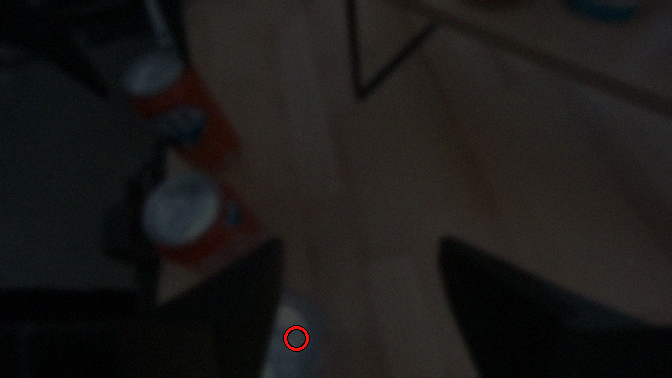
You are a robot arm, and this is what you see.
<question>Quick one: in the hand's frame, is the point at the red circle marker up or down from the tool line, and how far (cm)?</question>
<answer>It's 7.8 cm down.</answer>
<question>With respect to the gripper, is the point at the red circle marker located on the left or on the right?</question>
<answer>Left, judging by the image.</answer>
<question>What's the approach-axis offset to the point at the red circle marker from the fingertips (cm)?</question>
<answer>The point at the red circle marker: 4.3 cm.</answer>
